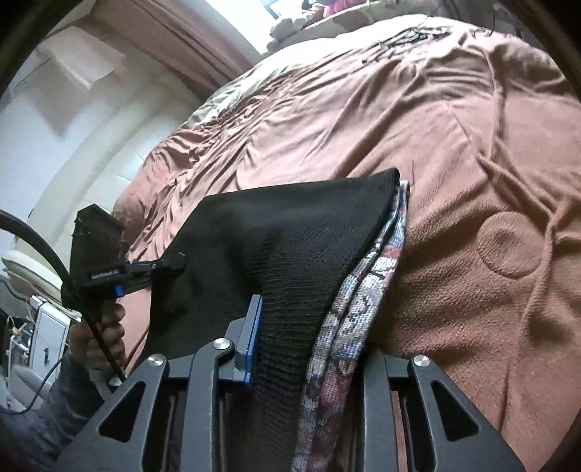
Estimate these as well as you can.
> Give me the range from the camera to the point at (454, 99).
It's about 18.8 cm away.
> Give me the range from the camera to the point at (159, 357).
It's about 7.3 cm away.
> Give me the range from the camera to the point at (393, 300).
It's about 12.7 cm away.
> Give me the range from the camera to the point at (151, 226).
It's about 64.9 cm away.
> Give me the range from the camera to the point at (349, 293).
It's about 9.5 cm away.
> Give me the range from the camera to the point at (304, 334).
It's about 9.5 cm away.
